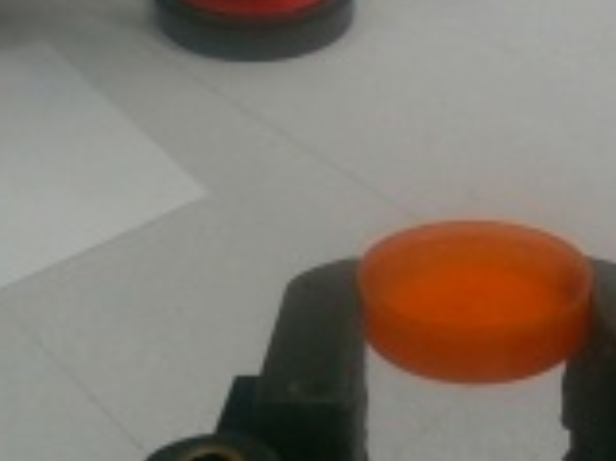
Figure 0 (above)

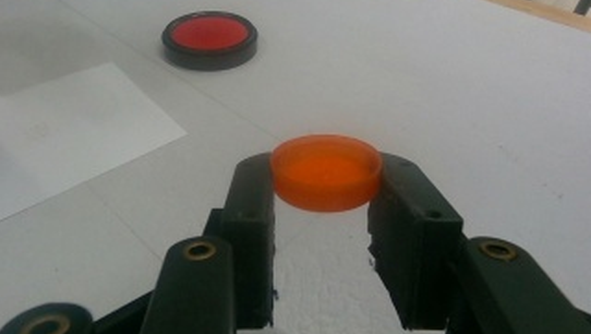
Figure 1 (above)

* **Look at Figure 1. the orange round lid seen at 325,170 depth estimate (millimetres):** 100
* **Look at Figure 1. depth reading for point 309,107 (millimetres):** 251
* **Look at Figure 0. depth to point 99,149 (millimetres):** 244
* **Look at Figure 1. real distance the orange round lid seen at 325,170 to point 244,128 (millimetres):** 141
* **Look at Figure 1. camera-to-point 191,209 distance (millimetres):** 188
